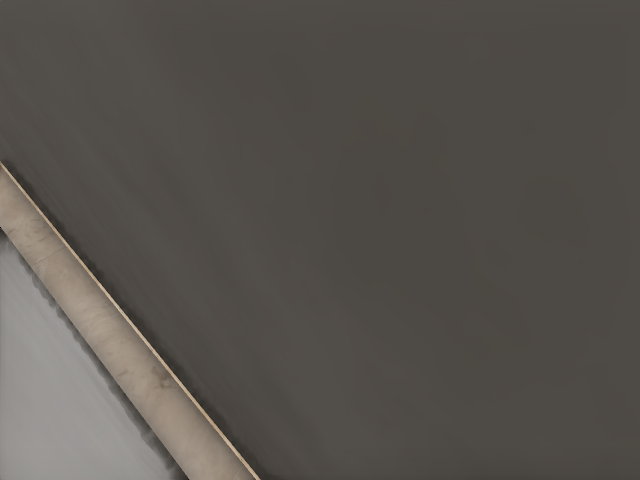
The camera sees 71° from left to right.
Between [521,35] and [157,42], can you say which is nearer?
[521,35]

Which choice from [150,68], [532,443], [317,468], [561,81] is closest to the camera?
[561,81]

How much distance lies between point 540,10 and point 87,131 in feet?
1.10

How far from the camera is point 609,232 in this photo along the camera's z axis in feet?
0.27

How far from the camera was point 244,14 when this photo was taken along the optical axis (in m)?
0.12

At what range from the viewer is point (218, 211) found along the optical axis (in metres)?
0.22

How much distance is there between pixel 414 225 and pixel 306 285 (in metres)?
0.08

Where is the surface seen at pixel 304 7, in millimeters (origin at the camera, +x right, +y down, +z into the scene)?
(-4, -55, 106)

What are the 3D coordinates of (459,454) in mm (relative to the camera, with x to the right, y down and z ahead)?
(56, 85, 178)

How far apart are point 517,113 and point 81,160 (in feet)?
1.36

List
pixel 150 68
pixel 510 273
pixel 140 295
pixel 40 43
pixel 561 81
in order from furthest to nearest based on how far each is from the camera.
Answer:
pixel 140 295, pixel 40 43, pixel 150 68, pixel 510 273, pixel 561 81

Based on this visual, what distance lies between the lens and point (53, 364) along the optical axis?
234 millimetres

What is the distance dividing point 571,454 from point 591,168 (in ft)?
0.30

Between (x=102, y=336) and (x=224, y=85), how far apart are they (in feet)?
3.67

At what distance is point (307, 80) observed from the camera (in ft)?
0.39

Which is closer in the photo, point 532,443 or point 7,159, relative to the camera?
point 532,443

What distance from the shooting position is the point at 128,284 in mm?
677

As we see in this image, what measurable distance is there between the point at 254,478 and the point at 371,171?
3.294 ft

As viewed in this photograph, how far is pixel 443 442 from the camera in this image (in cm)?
18.3

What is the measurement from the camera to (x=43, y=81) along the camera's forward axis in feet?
1.13

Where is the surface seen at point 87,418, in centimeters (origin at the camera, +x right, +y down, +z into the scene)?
(-10.9, 8.4, 21.1)

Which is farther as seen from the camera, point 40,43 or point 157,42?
point 40,43

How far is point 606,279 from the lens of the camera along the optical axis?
0.09 meters
